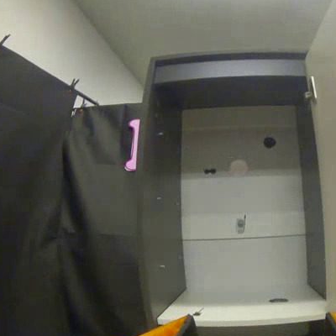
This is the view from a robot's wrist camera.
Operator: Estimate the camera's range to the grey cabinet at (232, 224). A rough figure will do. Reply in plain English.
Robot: The grey cabinet at (232, 224) sits 70 cm from the camera.
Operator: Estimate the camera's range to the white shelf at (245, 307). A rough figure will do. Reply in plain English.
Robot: The white shelf at (245, 307) sits 47 cm from the camera.
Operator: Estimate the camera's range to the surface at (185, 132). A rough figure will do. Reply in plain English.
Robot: The surface at (185, 132) sits 83 cm from the camera.
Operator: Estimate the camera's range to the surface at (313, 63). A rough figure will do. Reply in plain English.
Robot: The surface at (313, 63) sits 45 cm from the camera.
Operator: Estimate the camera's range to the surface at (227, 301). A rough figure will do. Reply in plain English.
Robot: The surface at (227, 301) sits 53 cm from the camera.
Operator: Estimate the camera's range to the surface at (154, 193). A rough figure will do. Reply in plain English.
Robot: The surface at (154, 193) sits 55 cm from the camera.
